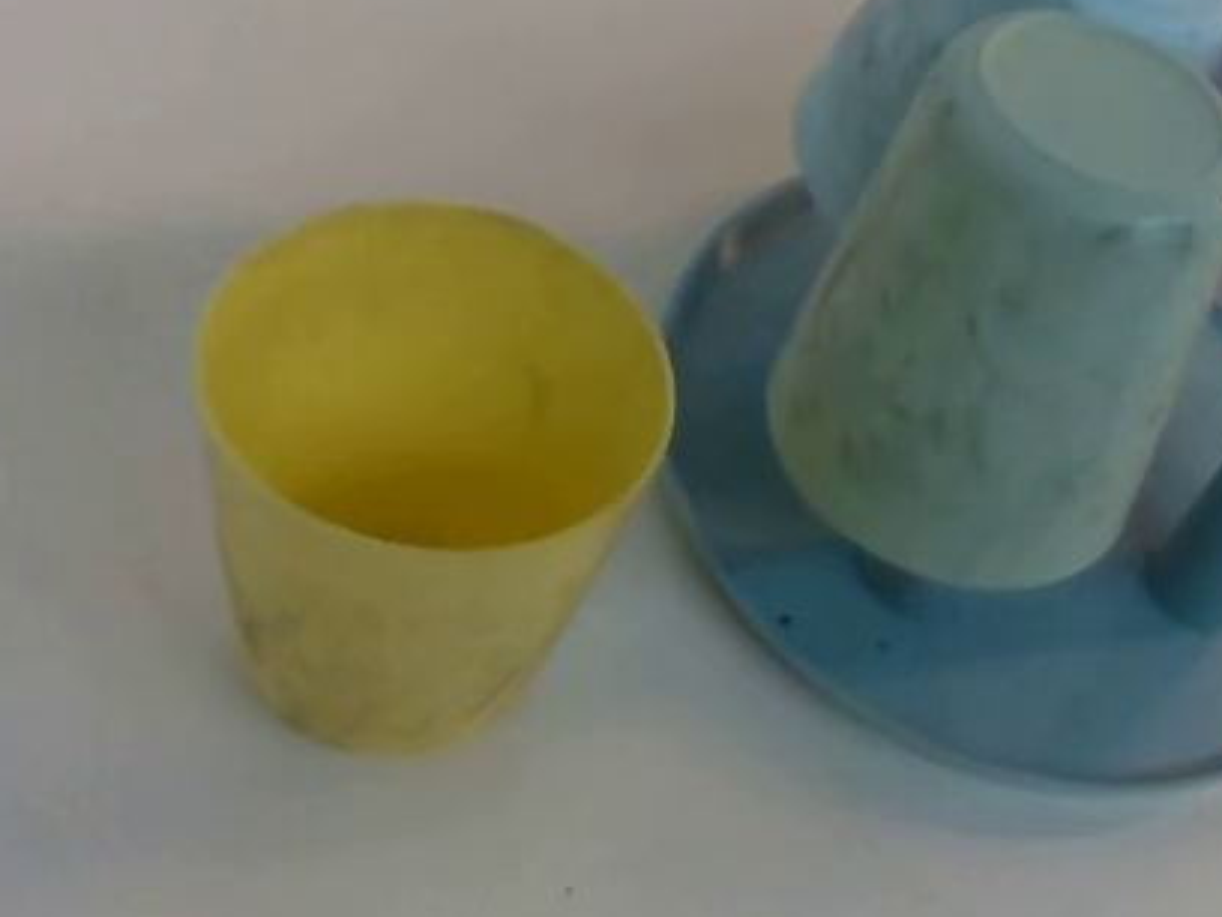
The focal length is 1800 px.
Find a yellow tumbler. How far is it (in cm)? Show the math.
Position in the image: (438, 394)
Endpoints: (409, 205), (481, 725)
Span in the image = √((481 − 409)² + (725 − 205)²) = 525 px
Actual span ≈ 10.5 cm
Distance = focal length × actual span ÷ span in the image = 1800 × 10.5 ÷ 525 = 36.0 cm
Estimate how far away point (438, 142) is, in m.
0.485
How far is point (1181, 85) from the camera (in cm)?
30.8
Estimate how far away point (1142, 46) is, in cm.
31.2
